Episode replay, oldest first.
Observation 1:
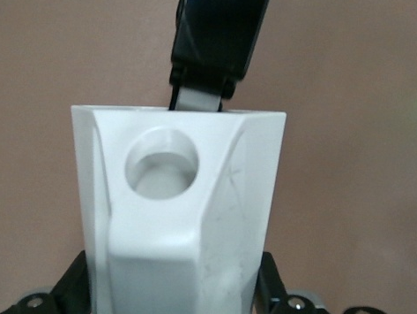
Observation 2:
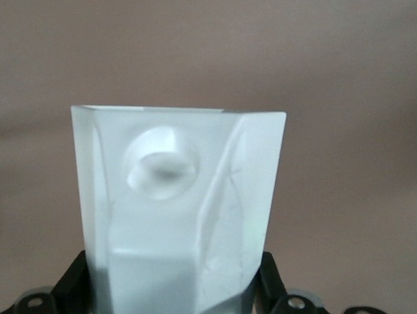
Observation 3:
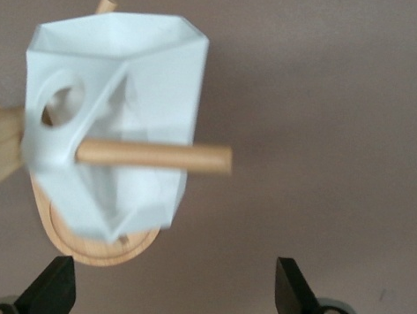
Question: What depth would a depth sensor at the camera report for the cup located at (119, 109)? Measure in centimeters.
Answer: 13.0

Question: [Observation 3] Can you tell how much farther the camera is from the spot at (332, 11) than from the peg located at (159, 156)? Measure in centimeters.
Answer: 29.2

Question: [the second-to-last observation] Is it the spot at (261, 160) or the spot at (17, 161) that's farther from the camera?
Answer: spot at (17, 161)

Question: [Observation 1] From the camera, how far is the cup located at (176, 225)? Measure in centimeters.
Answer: 10.4

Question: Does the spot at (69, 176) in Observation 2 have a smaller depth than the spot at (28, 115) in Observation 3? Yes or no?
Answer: no

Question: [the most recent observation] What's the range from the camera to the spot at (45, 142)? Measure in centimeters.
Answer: 12.2

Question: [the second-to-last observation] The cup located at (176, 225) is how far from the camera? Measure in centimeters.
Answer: 10.9

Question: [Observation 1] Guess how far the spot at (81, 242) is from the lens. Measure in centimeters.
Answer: 49.9

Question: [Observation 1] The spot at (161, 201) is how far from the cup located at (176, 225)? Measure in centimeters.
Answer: 0.9

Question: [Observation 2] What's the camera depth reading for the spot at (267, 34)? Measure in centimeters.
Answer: 52.0

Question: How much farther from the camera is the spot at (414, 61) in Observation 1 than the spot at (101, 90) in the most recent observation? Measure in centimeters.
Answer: 54.9

